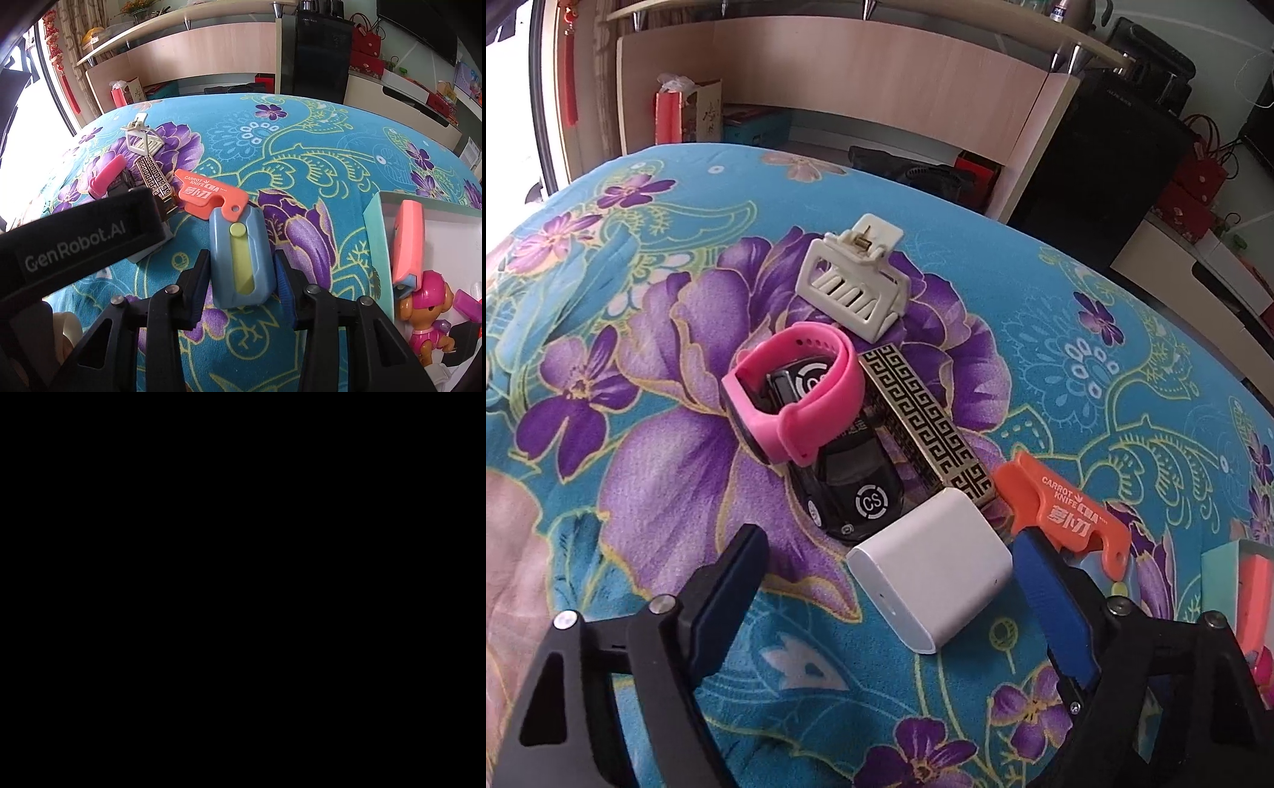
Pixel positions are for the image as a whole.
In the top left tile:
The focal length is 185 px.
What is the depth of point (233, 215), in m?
0.122
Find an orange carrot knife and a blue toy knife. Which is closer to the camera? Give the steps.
Orange carrot knife: at (208, 193), depth ≈ 13.2 cm
Blue toy knife: at (241, 256), depth ≈ 10.9 cm
Compare the depths: 10.9 < 13.2
Closer to the camera: blue toy knife
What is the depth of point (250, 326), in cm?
9.7
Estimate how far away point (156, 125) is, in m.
0.247
